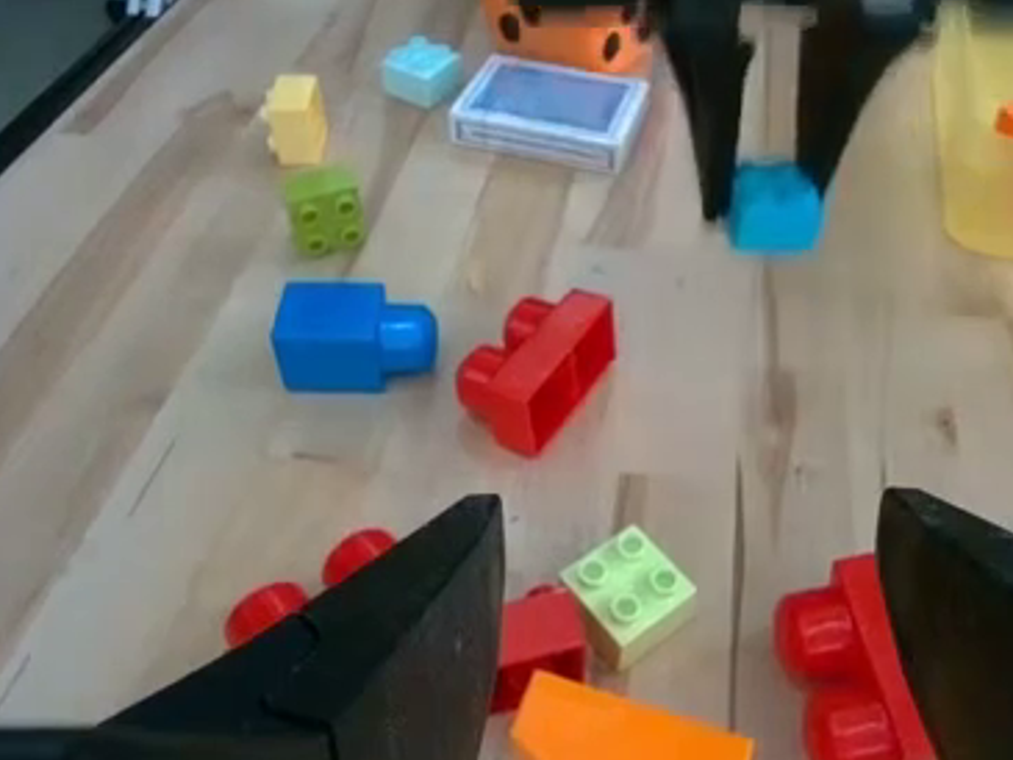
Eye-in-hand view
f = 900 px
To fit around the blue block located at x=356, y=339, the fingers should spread 4 cm.
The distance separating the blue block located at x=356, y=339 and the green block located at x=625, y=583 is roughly 14 cm.
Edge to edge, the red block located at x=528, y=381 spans 4 cm.
